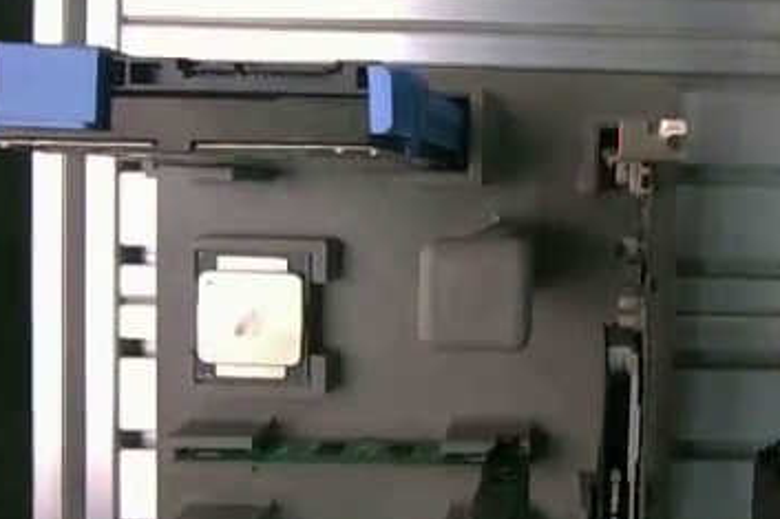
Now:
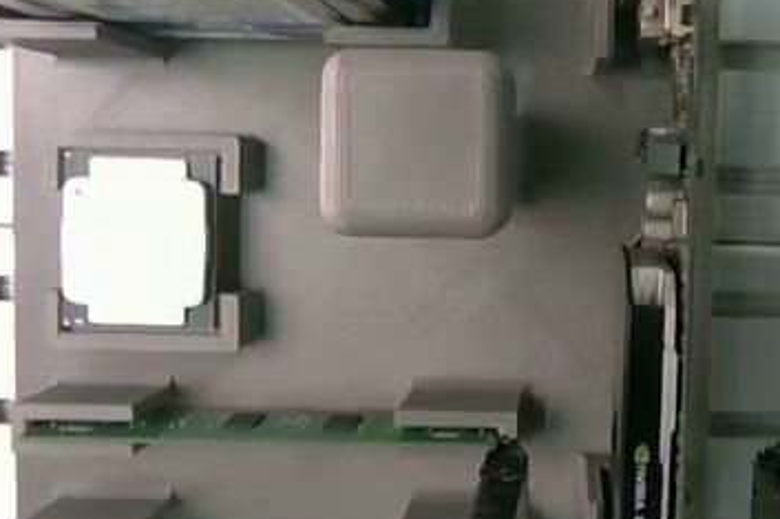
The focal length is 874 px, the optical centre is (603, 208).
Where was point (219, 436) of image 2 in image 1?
[311, 460]
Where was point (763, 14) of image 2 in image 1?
[713, 143]
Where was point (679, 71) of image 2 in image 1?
[642, 216]
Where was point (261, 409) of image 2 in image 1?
[338, 439]
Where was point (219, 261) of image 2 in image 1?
[310, 332]
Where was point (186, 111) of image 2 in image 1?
[284, 219]
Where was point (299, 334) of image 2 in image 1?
[366, 383]
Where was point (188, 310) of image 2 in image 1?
[289, 367]
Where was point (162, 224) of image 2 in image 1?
[270, 305]
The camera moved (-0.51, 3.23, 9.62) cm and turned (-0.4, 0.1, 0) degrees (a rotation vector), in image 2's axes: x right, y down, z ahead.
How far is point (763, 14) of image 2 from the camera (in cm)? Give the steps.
Same point in image 1: (713, 143)
Lens distortion: small
Without the rotation = (713, 143) rotated by (0.4, -0.1, 0) degrees = (712, 137)
Shift in y = 137 - 14 = 123 px
Pixels from centre = 137 - 208 = -71 px
Depth = (focal length * move down - pixels from centre * move ahead) / shift = (874 * 3.23 - (-71) * 9.62) / 123 = (2823.02 - (-683.02)) / 123 = 3506.04 / 123 = 28.5 cm
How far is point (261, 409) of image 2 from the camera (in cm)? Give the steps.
Same point in image 1: (338, 439)
Lens distortion: small
Without the rotation = (338, 439) rotated by (0.4, -0.1, 0) degrees = (337, 433)
Shift in x = 337 - 261 = 76 px
Pixels from centre = 337 - 603 = -266 px
Depth = (focal length * move right - pixels from centre * move ahead) / shift = (874 * (-0.51) - (-266) * 9.62) / 76 = (-445.74 - (-2558.92)) / 76 = 2113.18 / 76 = 27.8 cm
